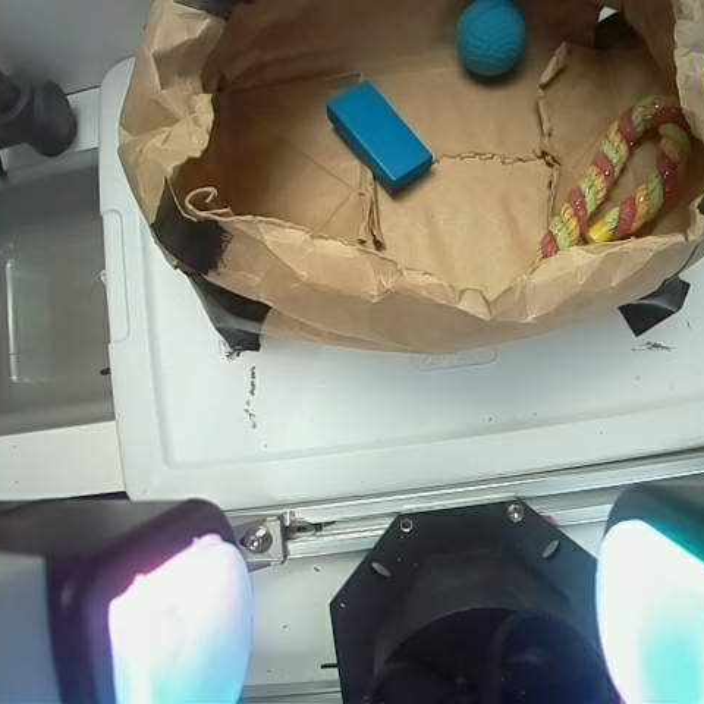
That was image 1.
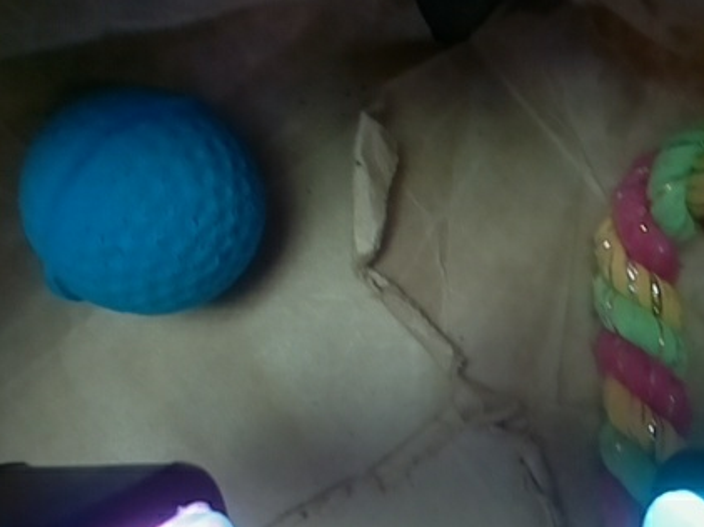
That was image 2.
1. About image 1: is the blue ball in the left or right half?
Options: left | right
right
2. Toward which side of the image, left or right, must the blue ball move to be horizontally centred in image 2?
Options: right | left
right
